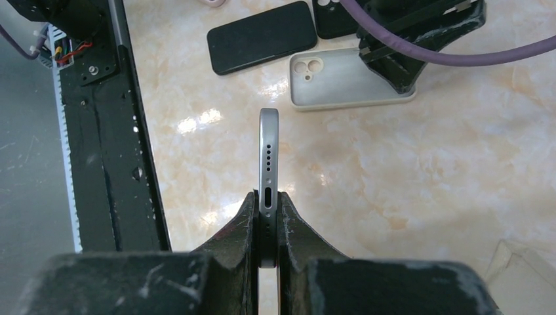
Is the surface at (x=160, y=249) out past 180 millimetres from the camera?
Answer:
Yes.
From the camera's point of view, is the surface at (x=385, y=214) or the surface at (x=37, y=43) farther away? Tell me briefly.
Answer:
the surface at (x=37, y=43)
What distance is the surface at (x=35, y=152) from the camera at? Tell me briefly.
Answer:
The camera is 432 millimetres from the surface at (x=35, y=152).
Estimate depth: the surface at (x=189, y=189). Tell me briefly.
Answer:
Around 377 millimetres.
